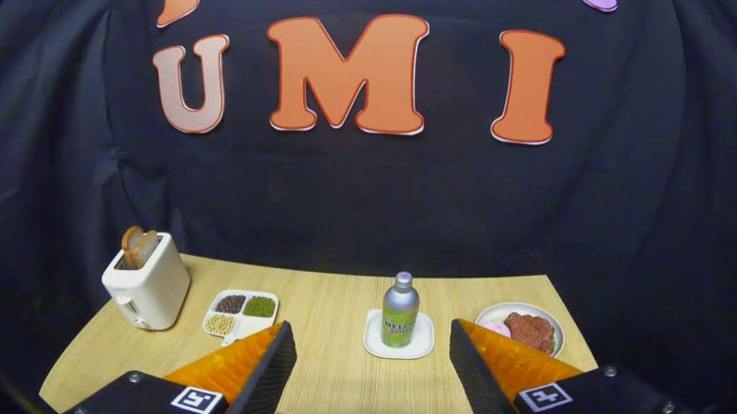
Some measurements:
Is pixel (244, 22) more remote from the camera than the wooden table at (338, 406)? yes
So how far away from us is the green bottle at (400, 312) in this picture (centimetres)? Roughly 45.3 centimetres from the viewpoint.
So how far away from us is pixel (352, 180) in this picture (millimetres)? Around 701 millimetres.
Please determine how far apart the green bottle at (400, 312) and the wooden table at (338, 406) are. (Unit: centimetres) Around 21.3 centimetres, point to point.
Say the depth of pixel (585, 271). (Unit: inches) I'd estimate 28.3 inches.
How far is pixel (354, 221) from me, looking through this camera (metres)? 0.752 metres from the camera.
